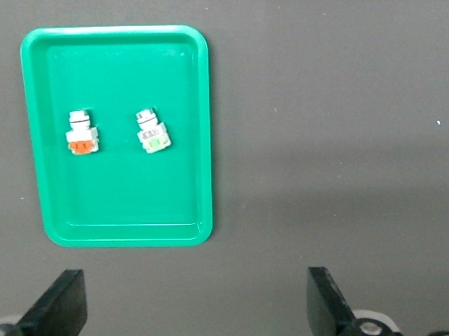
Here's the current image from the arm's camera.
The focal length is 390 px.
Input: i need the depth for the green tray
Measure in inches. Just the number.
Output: 24.2
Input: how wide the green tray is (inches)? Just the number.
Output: 10.5
